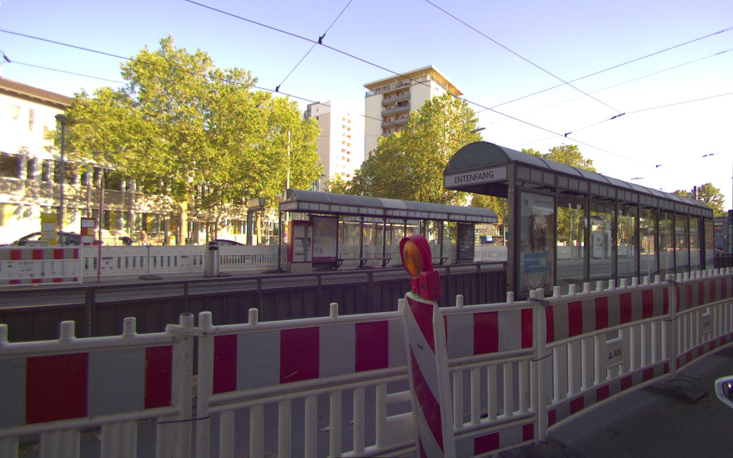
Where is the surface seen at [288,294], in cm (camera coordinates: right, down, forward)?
(-207, 153, 955)

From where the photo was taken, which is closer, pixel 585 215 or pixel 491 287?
pixel 491 287

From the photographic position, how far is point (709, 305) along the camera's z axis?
459 centimetres

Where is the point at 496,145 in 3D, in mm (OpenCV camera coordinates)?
(2292, -1492, 6770)

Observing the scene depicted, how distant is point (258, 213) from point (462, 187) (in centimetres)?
4719

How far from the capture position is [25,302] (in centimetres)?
860

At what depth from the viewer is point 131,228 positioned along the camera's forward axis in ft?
122

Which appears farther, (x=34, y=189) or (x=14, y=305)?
(x=34, y=189)

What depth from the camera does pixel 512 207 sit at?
257 inches

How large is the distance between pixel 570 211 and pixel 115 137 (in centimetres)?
2857

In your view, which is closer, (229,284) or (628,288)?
(628,288)

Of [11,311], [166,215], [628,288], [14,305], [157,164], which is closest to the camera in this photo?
[628,288]

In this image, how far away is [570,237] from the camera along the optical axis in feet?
25.3

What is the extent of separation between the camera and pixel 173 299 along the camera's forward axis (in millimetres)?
8690

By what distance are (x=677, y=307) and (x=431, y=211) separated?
44.8 feet

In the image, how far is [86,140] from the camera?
27577 mm

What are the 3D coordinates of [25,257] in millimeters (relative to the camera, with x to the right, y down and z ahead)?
(-8364, 591, 9149)

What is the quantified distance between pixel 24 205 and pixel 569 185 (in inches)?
1549

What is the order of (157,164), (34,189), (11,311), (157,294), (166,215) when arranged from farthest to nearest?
(166,215) > (34,189) > (157,164) > (157,294) > (11,311)

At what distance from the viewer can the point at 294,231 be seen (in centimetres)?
1436

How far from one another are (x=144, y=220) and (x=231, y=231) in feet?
36.3

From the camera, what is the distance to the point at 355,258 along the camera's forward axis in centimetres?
1708

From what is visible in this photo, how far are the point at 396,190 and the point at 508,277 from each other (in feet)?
152
